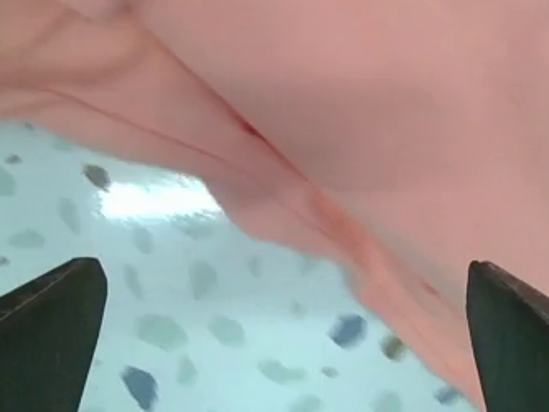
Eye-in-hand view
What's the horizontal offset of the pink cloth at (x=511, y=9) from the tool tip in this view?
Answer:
76 millimetres to the right
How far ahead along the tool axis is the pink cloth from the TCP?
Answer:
110 millimetres
